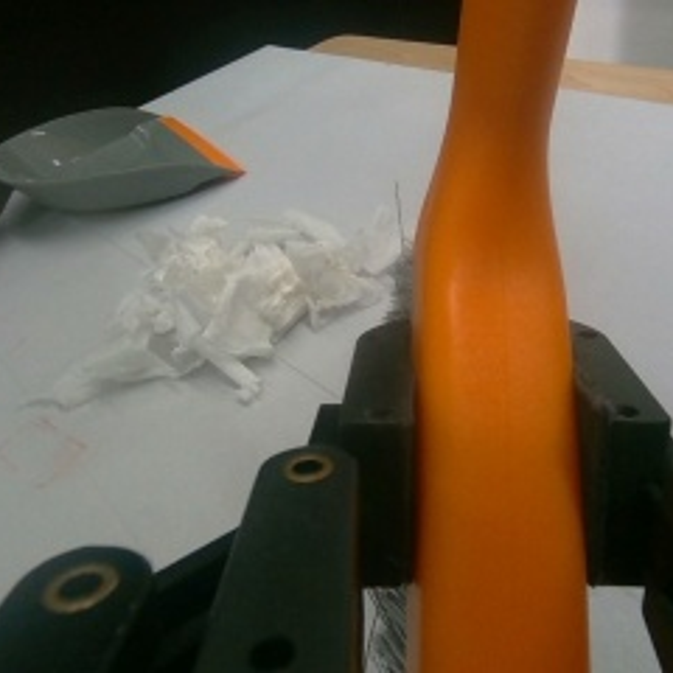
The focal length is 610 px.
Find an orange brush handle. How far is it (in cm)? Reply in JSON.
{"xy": [500, 621], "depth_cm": 7.1}
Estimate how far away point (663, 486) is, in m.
0.072
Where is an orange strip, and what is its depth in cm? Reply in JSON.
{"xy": [197, 144], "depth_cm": 44.7}
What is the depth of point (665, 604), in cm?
7.1
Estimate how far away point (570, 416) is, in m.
0.081
